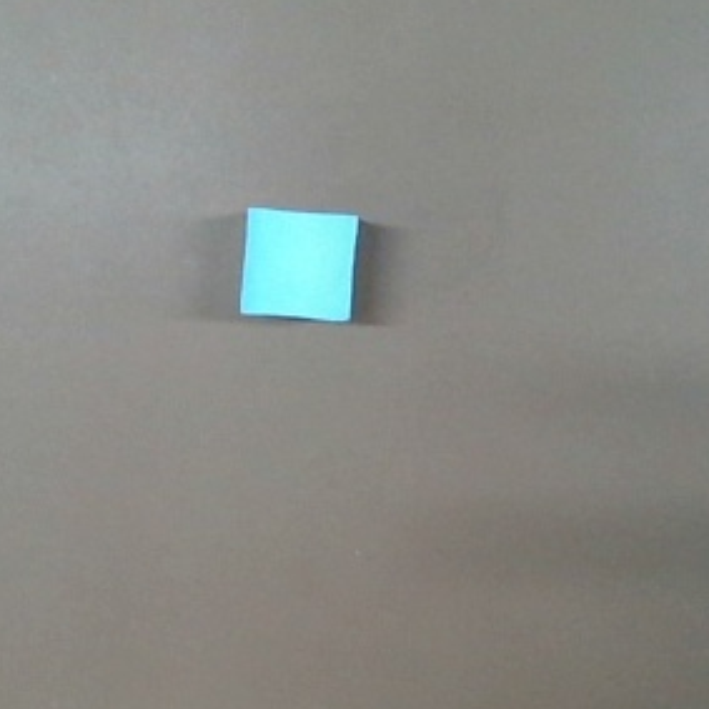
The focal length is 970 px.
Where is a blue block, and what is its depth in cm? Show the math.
Pixel: (296, 251)
Edge pixels: (243, 261), (353, 268)
Span in pixels = √((353 − 243)² + (268 − 261)²) = 110 px
Actual span ≈ 6.0 cm
Distance = focal length × actual span / span in pixels = 970 × 6.0 / 110 = 52.9 cm
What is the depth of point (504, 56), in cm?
56.0
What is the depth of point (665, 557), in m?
0.601
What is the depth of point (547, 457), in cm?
59.7
